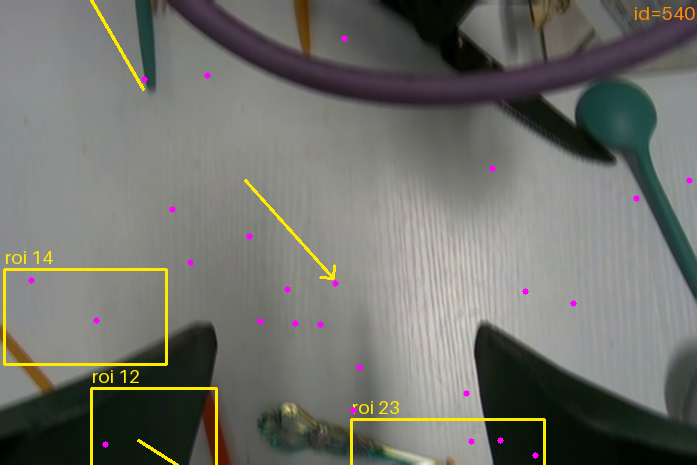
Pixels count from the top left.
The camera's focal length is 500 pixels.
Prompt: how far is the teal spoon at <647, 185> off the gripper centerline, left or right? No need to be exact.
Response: Best guess: 170 millimeters to the right.

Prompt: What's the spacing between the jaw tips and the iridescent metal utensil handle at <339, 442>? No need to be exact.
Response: The fingertips are 148 millimeters from the iridescent metal utensil handle at <339, 442>.

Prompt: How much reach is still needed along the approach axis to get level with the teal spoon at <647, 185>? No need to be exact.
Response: 147 millimeters more.

